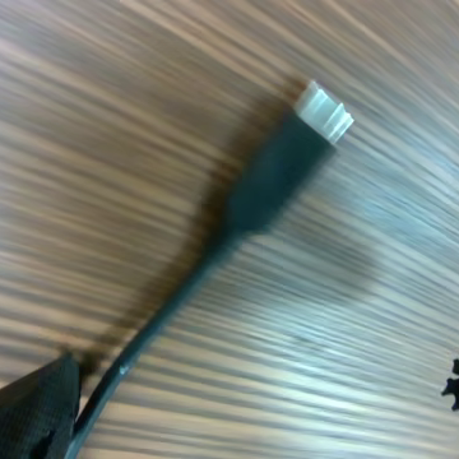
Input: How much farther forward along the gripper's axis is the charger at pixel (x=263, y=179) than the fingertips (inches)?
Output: About 0.4 in
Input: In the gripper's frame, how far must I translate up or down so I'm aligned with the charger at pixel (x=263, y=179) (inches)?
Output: 1.8 in up
